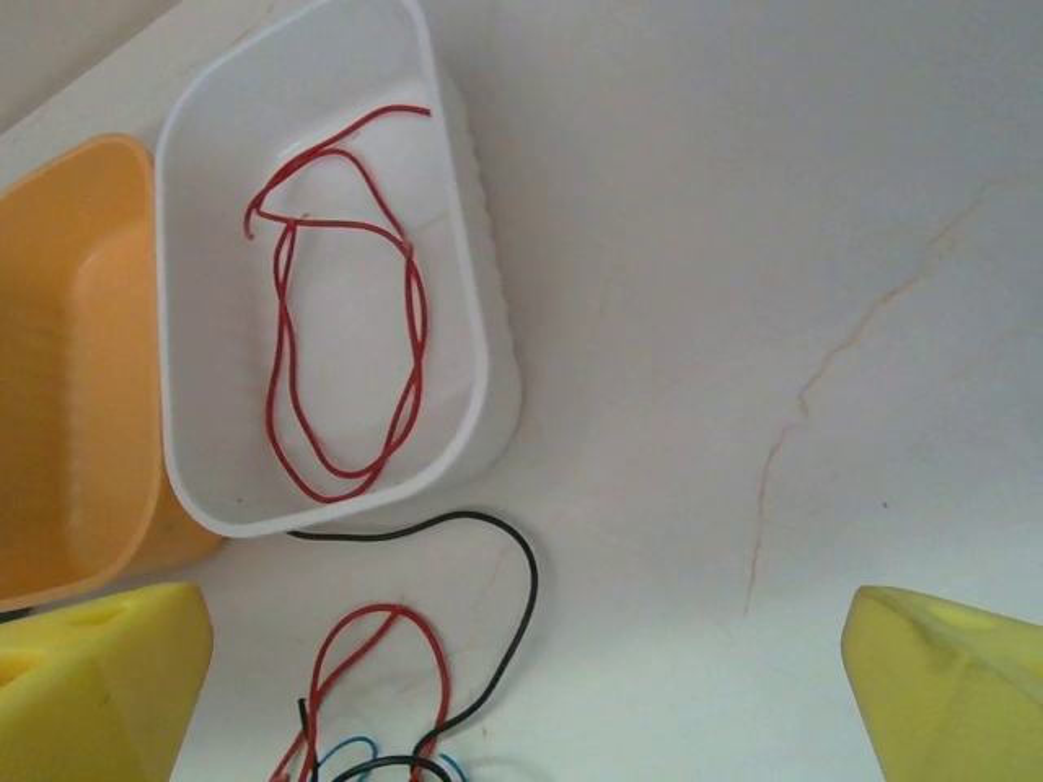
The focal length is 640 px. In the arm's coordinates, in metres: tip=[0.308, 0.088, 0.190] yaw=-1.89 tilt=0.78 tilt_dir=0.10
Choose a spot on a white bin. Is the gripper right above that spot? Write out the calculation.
White bin: pixel (343, 57)
Where the gripper would land: (693, 569)
Gap right in the picture ≈ -0.157 m
Gap up in the picture ≈ 0.255 m
Picture right, in the arm's axes = (cos(yaw), sin(yaw)) = (cos(-1.89), sin(-1.89)) = (-0.314, -0.949)
Picture up, in the arm's axes = (-sin(yaw), cos(yaw)) = (0.949, -0.314)
Move = gap right · picture right + gap up · picture up = -0.157 · (-0.314, -0.949) + 0.255 · (0.949, -0.314) = (0.291, 0.069) m
New position = tip + move = (0.308, 0.088) + (0.291, 0.069) = (0.599, 0.157) m
Distance to move = √(0.291² + 0.069²) = 0.299 m
Lined up (within 0.02 m)? 0.299 ≥ 0.02, so no
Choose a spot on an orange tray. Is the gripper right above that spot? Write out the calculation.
Orange tray: pixel (92, 514)
Where the gripper would land: (693, 569)
Gap right in the picture ≈ -0.355 m
Gap up in the picture ≈ 0.025 m
Picture right, in the arm's axes = (cos(yaw), sin(yaw)) = (cos(-1.89), sin(-1.89)) = (-0.314, -0.949)
Picture up, in the arm's axes = (-sin(yaw), cos(yaw)) = (0.949, -0.314)
Move = gap right · picture right + gap up · picture up = -0.355 · (-0.314, -0.949) + 0.025 · (0.949, -0.314) = (0.135, 0.329) m
New position = tip + move = (0.308, 0.088) + (0.135, 0.329) = (0.443, 0.417) m
Distance to move = √(0.135² + 0.329²) = 0.356 m
Lined up (within 0.02 m)? 0.356 ≥ 0.02, so no
